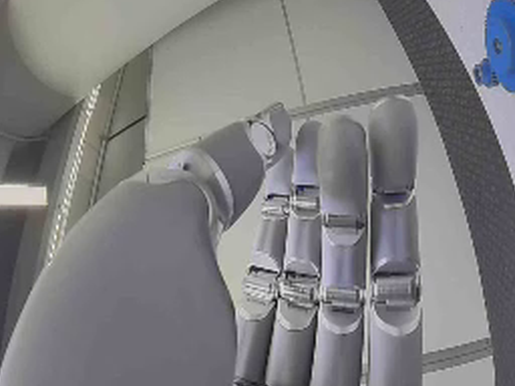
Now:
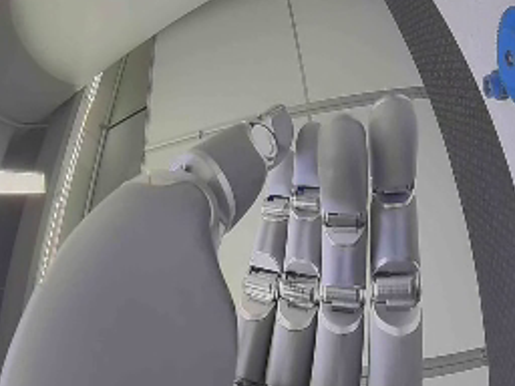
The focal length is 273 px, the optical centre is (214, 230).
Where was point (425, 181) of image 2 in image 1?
[424, 177]
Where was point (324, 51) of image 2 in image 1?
[320, 53]
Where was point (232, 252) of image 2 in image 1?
[231, 251]
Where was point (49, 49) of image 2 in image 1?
[47, 62]
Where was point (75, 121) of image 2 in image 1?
[75, 133]
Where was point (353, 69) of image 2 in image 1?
[348, 69]
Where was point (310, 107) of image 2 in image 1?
[308, 109]
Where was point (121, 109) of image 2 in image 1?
[120, 119]
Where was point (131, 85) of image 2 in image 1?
[130, 95]
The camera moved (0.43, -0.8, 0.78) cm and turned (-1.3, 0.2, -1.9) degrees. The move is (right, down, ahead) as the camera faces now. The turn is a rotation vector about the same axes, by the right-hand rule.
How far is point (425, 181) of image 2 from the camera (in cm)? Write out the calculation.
Same point in image 1: (424, 177)
Lens distortion: too large to triangulate
Depth ≈ 83.0 cm
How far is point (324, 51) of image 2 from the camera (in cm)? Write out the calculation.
Same point in image 1: (320, 53)
Lens distortion: too large to triangulate
Depth ≈ 110.9 cm
